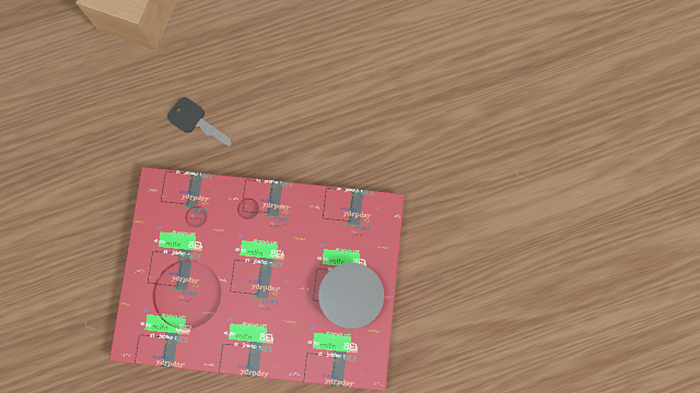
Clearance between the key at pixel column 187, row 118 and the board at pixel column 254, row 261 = 25 mm
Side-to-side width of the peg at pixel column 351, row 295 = 44 mm
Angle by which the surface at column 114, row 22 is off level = 90 deg
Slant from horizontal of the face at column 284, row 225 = 0 deg
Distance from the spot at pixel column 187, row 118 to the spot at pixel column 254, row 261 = 122 mm
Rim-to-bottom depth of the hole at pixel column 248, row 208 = 6 mm
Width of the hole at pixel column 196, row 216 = 15 mm
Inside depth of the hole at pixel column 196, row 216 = 4 mm
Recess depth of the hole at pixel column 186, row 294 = 7 mm
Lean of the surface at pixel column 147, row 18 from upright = 1 deg
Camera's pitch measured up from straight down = 11 deg
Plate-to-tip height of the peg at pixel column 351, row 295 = 16 mm
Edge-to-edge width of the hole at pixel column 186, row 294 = 48 mm
